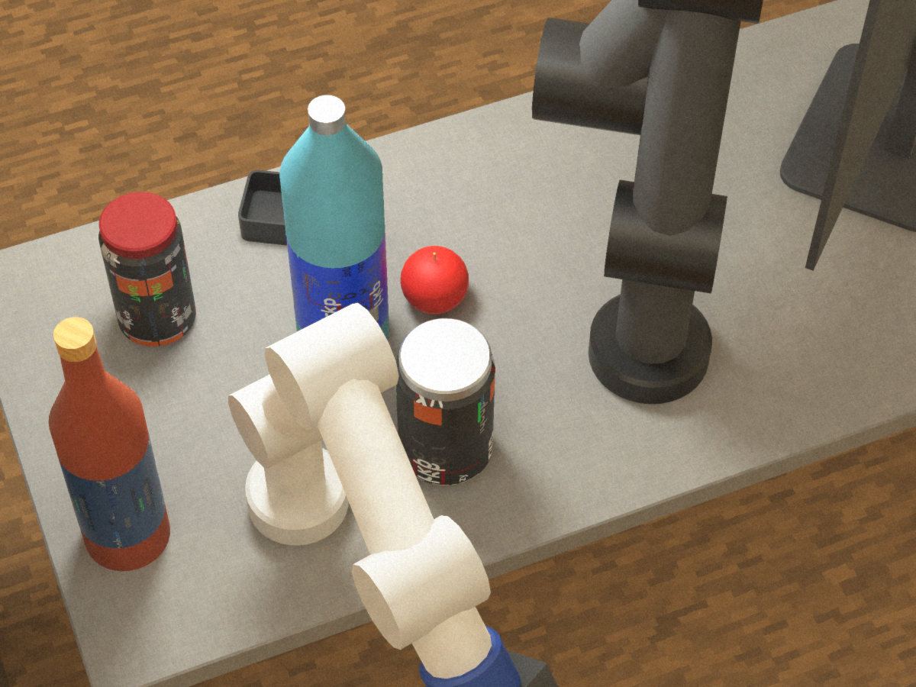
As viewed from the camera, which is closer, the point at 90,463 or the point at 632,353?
the point at 90,463

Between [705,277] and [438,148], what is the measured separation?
0.43 metres

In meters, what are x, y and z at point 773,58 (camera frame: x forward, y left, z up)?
(2.045, -0.336, 0.303)

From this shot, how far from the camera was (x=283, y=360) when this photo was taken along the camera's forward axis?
138.0cm

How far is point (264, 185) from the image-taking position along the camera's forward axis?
1.92m

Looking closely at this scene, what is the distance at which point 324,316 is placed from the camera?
5.709 ft

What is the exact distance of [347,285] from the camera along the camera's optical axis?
170.3cm

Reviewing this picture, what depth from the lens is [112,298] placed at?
70.46 inches

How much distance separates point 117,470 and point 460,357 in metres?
0.30

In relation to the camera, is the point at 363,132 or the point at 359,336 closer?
the point at 359,336

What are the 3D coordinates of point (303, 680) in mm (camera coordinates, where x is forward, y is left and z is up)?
(2279, 183, -400)

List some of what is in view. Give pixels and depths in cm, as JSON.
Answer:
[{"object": "bottle", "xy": [334, 219], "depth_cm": 162.7}]

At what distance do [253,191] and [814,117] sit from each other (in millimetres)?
581

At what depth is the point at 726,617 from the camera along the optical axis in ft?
7.64

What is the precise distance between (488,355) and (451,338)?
0.04 meters

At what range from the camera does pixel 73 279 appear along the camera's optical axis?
6.128ft

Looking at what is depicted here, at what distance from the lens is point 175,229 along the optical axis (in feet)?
5.65

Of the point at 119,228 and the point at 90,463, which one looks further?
the point at 119,228
